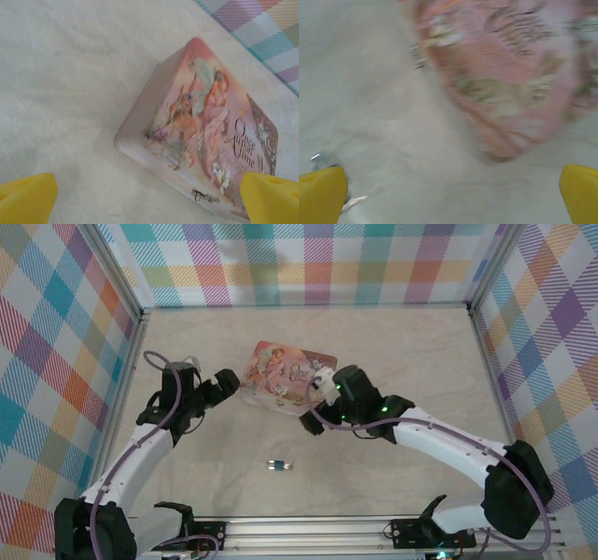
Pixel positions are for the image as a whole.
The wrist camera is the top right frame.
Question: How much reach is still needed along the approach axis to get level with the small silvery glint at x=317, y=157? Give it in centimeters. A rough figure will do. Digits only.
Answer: 13

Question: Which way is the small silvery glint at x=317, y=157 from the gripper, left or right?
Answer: left

